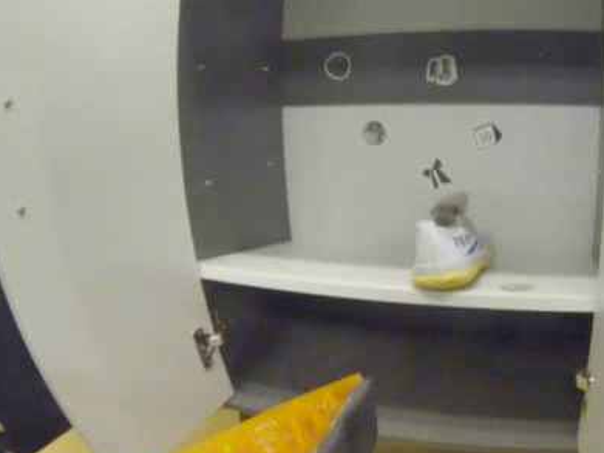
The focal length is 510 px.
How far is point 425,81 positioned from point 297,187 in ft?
0.948

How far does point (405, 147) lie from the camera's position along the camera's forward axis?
2.383ft

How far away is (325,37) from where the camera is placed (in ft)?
2.403

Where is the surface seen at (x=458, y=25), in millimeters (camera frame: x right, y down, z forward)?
(208, -332, 637)

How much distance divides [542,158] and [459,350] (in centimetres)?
35.3

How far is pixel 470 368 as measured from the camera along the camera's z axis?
25.55 inches

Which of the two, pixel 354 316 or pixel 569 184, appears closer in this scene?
pixel 569 184

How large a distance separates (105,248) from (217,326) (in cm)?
22.4

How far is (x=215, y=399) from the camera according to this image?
2.057 feet

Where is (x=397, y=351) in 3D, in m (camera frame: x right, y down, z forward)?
(0.137, 0.218, 0.730)

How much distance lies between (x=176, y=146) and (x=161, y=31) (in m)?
0.148

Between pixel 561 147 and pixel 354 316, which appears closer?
pixel 561 147

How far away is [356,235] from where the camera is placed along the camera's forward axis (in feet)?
2.645

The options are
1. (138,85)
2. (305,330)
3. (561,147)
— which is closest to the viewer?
(138,85)

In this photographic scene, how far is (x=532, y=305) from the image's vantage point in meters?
0.447

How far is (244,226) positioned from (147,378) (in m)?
0.292

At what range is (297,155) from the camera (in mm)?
811

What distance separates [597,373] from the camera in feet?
1.234

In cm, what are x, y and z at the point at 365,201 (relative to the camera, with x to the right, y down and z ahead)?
(10.1, -4.4, 78.2)

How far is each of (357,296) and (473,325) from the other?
1.050ft

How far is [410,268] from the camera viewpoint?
0.606 meters

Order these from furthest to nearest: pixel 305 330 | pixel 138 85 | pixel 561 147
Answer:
pixel 305 330 > pixel 561 147 > pixel 138 85
